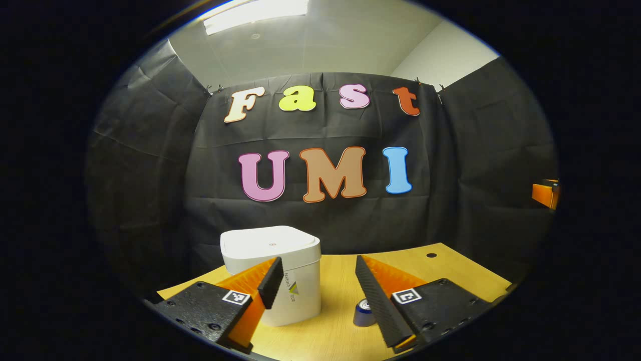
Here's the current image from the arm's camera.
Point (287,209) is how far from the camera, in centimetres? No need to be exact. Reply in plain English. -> The depth of point (287,209) is 80 centimetres.
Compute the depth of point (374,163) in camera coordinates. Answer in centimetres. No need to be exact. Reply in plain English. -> Point (374,163) lies at roughly 79 centimetres from the camera.
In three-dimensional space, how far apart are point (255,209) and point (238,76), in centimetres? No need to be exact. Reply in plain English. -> The segment joining point (255,209) and point (238,76) has a length of 140 centimetres.
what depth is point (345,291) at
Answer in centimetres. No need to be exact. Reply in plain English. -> From the viewpoint of this photo, point (345,291) is 41 centimetres away.
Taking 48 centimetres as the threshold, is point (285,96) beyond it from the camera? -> Yes.
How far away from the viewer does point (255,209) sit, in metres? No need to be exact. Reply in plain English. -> The depth of point (255,209) is 0.80 metres.
